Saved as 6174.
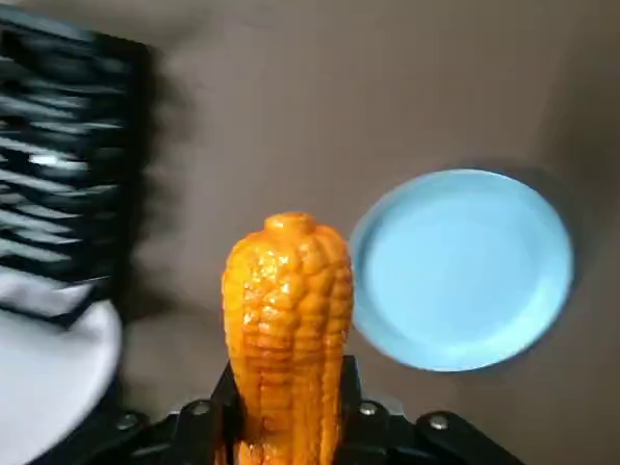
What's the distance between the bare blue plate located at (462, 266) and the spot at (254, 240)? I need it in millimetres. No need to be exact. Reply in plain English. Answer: Around 280 mm.
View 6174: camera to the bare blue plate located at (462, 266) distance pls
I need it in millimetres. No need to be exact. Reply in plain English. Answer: Estimated at 351 mm.
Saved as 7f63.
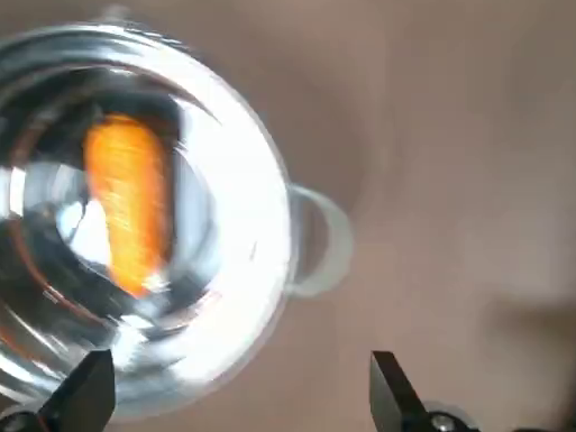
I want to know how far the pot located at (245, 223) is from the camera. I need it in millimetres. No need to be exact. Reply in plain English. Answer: About 346 mm from the camera.
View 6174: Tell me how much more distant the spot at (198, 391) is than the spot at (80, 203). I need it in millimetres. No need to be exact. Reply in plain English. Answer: My estimate is 97 mm.
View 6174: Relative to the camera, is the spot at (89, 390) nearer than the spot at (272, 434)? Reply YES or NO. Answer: NO
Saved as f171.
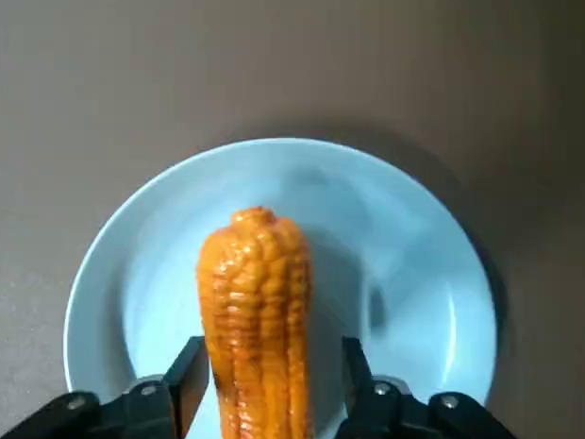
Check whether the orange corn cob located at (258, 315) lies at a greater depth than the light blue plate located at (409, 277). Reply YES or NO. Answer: NO
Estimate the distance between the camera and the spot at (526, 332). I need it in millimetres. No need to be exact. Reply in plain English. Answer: Maybe 181 mm.
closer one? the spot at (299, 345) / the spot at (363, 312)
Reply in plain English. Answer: the spot at (299, 345)
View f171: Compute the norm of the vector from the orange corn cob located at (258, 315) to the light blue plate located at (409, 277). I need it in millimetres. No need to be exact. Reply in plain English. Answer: Straight line: 79 mm.
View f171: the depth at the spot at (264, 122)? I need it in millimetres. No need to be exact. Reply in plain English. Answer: About 163 mm.
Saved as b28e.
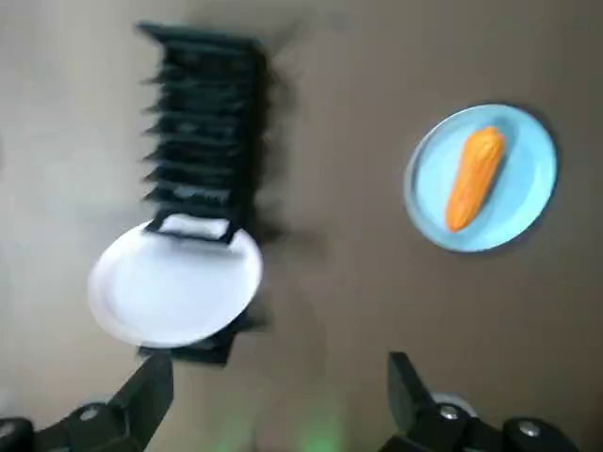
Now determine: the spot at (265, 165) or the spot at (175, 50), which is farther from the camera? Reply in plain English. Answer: Probably the spot at (265, 165).
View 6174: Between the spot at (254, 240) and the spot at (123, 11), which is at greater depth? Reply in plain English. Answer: The spot at (123, 11) is further.
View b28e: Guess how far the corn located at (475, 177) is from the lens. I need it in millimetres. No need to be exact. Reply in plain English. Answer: About 443 mm.
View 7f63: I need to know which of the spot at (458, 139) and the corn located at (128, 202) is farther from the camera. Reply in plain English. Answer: It would be the spot at (458, 139).
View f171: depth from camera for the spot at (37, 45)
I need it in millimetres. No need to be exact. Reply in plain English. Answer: Estimated at 156 mm.
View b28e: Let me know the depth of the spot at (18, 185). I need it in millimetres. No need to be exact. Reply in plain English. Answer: The camera is 495 mm from the spot at (18, 185).
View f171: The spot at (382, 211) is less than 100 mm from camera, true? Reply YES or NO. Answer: NO
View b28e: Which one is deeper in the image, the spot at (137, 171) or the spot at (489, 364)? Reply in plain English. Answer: The spot at (489, 364).
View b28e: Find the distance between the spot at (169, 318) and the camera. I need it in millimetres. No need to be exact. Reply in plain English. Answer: It's about 394 mm away.
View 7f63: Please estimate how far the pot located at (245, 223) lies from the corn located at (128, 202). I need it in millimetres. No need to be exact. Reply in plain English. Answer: Around 90 mm, point to point.
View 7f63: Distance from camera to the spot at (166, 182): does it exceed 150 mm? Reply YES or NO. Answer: YES
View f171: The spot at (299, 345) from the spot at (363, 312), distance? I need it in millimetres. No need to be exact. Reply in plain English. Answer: 46 mm or so.
